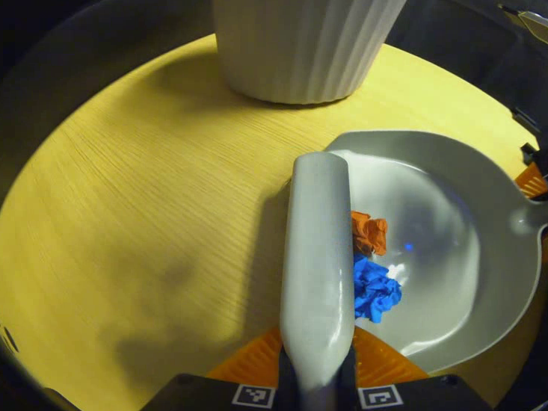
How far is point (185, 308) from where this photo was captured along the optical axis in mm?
153

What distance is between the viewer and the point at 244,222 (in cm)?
18.4

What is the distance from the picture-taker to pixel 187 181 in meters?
0.201

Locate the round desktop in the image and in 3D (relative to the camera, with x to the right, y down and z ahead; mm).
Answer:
(135, 208), at (-125, 1, 189)

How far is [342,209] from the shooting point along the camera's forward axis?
13.2 centimetres

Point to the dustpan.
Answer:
(463, 245)

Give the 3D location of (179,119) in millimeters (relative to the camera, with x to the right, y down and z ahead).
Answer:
(-108, -107, 235)

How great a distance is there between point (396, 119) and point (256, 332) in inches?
10.85

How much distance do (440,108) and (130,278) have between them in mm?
413

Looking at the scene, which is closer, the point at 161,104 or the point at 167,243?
the point at 167,243

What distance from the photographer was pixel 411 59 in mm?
302

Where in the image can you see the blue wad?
[375, 290]

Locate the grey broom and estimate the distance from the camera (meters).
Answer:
(318, 245), 0.119 meters

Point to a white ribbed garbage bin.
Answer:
(306, 21)

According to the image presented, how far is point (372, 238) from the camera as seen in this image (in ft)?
0.475

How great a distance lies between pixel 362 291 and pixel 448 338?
0.099 meters

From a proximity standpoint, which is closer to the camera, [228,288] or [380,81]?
[228,288]

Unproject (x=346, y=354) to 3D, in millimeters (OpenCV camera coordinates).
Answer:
(32, 82, 91)

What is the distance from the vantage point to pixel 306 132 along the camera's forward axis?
0.224 m

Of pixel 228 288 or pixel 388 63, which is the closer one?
pixel 228 288

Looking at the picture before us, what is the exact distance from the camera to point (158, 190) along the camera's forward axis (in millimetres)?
196

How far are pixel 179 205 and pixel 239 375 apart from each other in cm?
15.2
